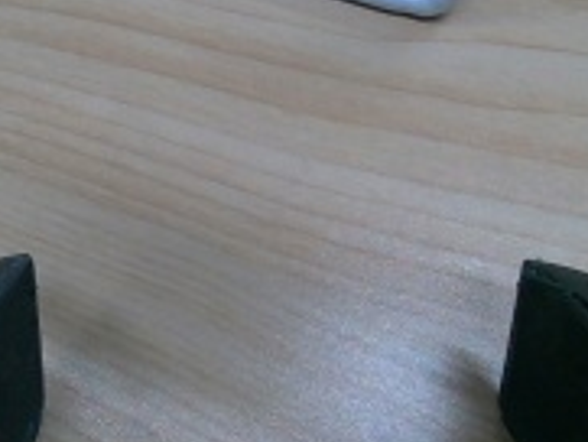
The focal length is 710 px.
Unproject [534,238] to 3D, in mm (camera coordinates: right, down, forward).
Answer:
(40, 3, 124)

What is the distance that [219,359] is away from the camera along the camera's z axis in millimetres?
106

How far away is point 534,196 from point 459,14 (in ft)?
0.149

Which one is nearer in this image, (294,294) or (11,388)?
(11,388)

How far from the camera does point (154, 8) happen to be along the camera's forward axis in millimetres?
146

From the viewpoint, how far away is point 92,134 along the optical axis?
4.98 inches

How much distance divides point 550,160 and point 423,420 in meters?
0.056

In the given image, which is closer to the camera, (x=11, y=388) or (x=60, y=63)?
(x=11, y=388)

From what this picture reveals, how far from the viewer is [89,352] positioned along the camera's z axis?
104 millimetres

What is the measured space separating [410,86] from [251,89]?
0.030 meters

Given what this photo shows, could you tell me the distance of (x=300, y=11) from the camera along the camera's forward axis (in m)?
0.149

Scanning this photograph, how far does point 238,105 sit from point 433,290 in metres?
0.049

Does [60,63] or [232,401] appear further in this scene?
[60,63]

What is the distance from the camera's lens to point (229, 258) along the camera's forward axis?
11.5cm

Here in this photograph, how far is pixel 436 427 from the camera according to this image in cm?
10.4

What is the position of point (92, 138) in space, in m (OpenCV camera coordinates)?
(-0.037, -0.015, 0.126)

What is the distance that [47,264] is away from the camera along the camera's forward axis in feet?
0.365

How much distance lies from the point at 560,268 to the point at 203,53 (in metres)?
0.080

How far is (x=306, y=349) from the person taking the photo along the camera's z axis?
0.354 feet

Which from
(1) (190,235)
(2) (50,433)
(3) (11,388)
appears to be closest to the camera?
(3) (11,388)

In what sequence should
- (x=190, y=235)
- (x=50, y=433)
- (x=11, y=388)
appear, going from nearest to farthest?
(x=11, y=388) → (x=50, y=433) → (x=190, y=235)

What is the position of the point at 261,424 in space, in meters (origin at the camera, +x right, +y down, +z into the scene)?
(-0.005, 0.030, 0.101)

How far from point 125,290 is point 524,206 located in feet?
0.228
